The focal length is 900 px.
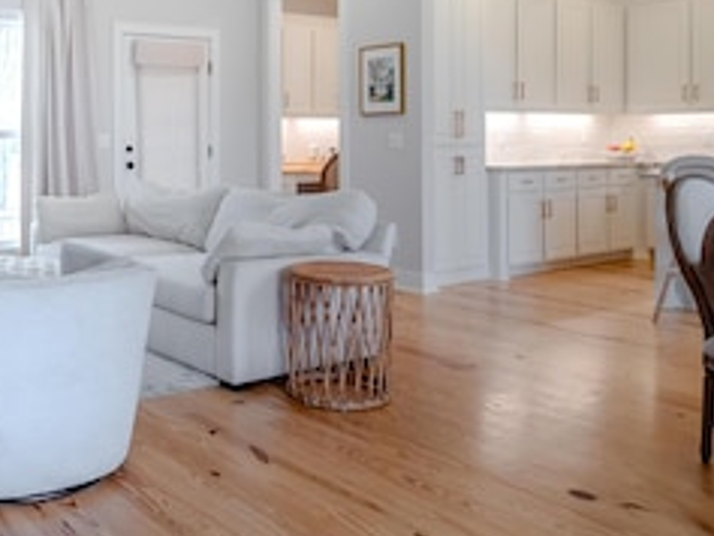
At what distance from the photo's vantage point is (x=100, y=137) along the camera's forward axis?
6713 millimetres

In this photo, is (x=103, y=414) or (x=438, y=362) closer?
(x=103, y=414)

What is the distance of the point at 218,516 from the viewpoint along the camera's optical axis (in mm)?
2730

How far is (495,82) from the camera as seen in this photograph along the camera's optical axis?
794cm

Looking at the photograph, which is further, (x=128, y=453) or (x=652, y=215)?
(x=652, y=215)

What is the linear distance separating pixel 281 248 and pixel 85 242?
1.61 m

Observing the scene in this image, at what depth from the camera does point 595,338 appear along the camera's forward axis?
5472 millimetres

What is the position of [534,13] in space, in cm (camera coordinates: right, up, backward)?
(145, 220, -818)

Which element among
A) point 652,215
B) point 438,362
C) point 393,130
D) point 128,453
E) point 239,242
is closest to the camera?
point 128,453

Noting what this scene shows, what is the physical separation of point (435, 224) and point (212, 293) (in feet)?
10.3

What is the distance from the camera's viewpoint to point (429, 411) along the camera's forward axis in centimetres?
395

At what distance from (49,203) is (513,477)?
361 centimetres

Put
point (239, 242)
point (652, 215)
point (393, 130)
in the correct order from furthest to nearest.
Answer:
1. point (652, 215)
2. point (393, 130)
3. point (239, 242)

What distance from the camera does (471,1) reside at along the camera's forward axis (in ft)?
23.4

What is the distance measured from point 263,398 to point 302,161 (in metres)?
5.93

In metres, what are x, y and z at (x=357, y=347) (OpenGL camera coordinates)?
(-0.03, -0.34, -3.97)

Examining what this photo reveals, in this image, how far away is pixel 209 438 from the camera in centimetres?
344

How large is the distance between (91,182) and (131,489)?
4147 millimetres

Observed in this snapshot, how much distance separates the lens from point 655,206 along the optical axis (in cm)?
800

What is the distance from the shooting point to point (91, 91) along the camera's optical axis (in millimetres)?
6538

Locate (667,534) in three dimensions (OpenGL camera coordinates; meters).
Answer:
(0.85, -0.76, -2.84)

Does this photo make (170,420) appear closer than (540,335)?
Yes

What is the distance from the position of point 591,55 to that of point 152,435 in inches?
259
